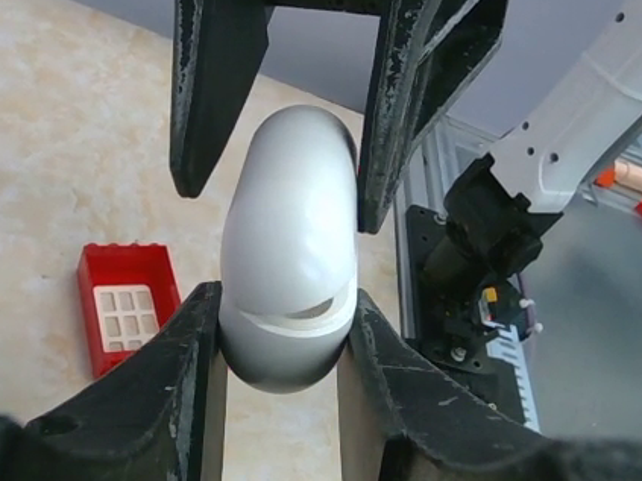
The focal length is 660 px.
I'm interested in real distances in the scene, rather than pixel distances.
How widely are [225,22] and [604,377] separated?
640 millimetres

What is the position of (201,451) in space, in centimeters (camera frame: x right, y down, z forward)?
(-1.7, 2.9, 9.0)

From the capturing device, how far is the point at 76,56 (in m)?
0.659

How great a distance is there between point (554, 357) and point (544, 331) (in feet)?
0.098

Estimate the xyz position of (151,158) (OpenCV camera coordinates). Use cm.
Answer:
(-16.1, -7.7, 60.8)

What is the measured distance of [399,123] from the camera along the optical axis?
136 mm

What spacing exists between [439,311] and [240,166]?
0.240 meters

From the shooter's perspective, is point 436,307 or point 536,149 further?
point 436,307

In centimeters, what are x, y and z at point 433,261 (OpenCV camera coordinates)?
(10.6, 2.0, 63.8)

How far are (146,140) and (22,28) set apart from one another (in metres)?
0.188

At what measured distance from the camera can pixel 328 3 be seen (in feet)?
0.620

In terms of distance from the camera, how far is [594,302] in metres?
0.755

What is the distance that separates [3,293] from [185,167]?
373 mm

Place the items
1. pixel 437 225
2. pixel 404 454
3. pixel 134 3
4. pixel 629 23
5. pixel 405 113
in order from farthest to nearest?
pixel 134 3, pixel 437 225, pixel 629 23, pixel 405 113, pixel 404 454

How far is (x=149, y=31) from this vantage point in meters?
0.805

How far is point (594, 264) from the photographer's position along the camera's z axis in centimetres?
80.5

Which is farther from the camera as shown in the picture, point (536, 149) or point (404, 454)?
point (536, 149)

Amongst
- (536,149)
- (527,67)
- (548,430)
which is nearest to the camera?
(536,149)

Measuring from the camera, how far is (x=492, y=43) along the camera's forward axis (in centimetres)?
17.8

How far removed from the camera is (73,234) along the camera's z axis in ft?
1.691

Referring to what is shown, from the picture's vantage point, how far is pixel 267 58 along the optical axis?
83.6 cm

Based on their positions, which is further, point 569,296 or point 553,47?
point 553,47

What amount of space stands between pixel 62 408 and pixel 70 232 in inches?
18.47
